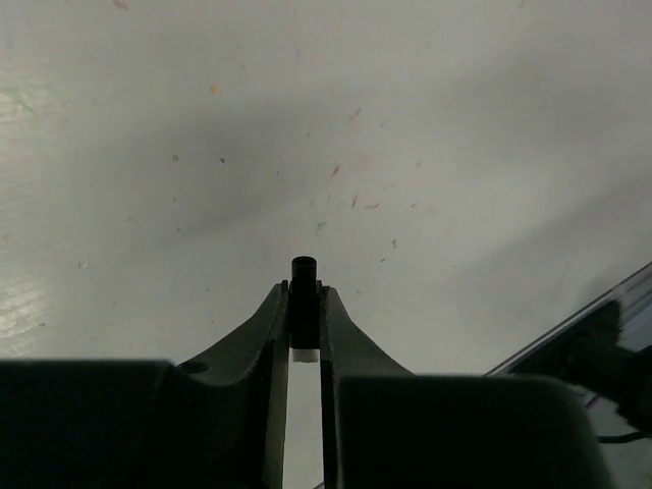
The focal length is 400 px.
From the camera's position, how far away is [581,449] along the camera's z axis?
0.030 m

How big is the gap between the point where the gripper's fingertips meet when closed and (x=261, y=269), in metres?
0.118

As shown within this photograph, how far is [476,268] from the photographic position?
1.212 feet

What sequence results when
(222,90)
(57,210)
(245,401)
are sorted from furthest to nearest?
(222,90) > (57,210) > (245,401)

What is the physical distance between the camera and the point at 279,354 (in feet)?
0.331

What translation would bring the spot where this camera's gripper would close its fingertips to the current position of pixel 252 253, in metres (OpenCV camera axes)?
(-0.040, -0.014, 0.106)

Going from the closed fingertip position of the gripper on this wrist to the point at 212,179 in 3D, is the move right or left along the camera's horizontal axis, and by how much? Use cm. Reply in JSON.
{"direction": "left", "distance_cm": 6.0}

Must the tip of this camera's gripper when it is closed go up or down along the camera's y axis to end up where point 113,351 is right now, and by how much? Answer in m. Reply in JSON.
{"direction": "down", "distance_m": 0.043}

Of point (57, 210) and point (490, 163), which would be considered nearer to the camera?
point (57, 210)

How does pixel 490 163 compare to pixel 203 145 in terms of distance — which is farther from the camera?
pixel 490 163

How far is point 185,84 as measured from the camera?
0.214m

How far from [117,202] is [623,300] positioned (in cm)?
62.5

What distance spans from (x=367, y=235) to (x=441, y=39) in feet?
0.508

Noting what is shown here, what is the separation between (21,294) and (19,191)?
52 mm

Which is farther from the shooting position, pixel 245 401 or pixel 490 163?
pixel 490 163

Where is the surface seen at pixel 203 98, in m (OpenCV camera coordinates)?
(-0.067, -0.083, 0.220)

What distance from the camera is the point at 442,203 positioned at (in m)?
0.329

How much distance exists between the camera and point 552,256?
0.429m

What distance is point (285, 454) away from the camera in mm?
306

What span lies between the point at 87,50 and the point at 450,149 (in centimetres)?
25.3

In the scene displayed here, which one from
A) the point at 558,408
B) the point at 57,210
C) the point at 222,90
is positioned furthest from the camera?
the point at 222,90

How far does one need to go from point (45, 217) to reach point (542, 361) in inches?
19.24

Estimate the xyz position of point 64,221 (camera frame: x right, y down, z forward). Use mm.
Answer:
(-132, -13, 201)

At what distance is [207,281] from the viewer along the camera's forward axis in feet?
0.805

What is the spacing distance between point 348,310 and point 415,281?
67 mm

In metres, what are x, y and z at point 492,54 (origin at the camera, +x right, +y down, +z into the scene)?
(0.136, -0.156, 0.320)

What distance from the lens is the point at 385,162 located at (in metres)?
0.291
